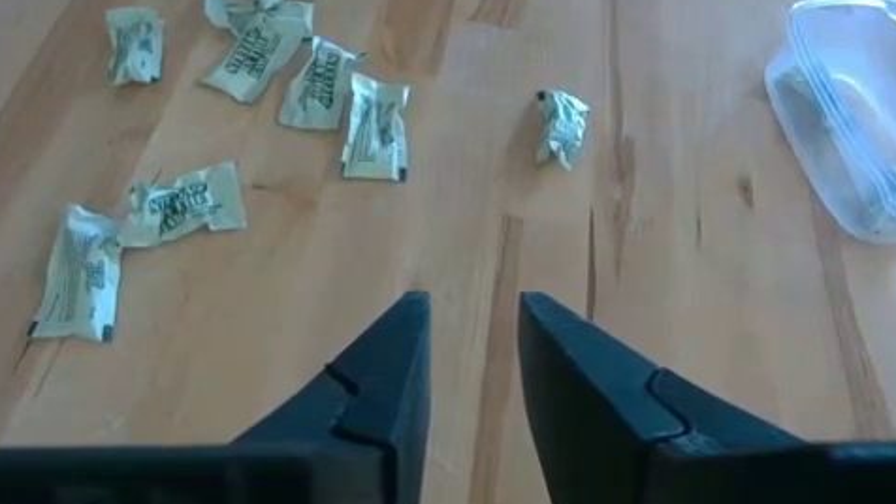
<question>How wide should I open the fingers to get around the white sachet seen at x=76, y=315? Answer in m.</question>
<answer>Measured across, the white sachet seen at x=76, y=315 comes to 0.03 metres.</answer>
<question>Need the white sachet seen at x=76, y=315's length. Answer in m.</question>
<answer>The longest visible dimension of the white sachet seen at x=76, y=315 is 0.05 metres.</answer>
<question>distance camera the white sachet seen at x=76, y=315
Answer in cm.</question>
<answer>Relative to the camera, the white sachet seen at x=76, y=315 sits at a depth of 25 centimetres.</answer>
